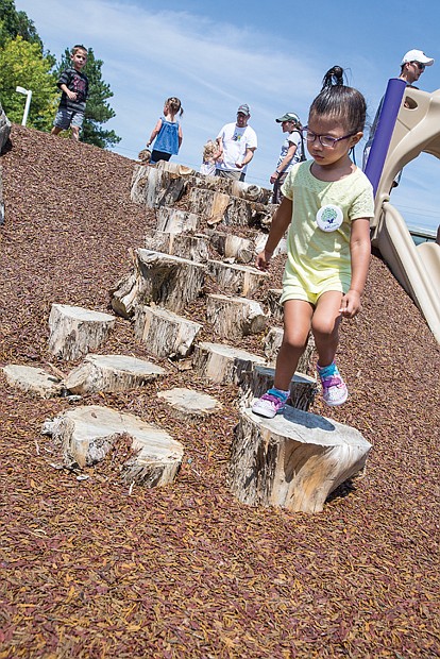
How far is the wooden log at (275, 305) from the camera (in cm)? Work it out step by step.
Edge pixels: (274, 288), (275, 319)
Real size ≈ 25.8 cm
Size in pixels = √((275 - 274)² + (319 - 288)²) = 31 px
Focal length ≈ 680 px
Depth = focal length × real size / size in pixels = 680 × 25.8 / 31 = 565.9 cm
